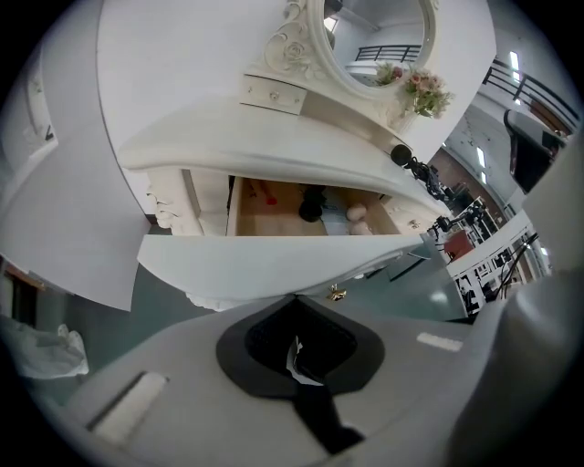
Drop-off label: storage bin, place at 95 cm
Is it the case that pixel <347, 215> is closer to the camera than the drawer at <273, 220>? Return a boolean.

false

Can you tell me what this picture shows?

A wide-angle view from a robot or gripper camera looks onto a cream-coloured dressing table with an open drawer holding a few small items, in a large indoor room.

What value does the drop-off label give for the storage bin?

95 cm

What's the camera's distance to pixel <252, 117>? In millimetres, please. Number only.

214

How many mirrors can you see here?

There is one mirror.

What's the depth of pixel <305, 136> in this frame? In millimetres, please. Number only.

213

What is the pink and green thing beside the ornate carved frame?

A bunch of flowers

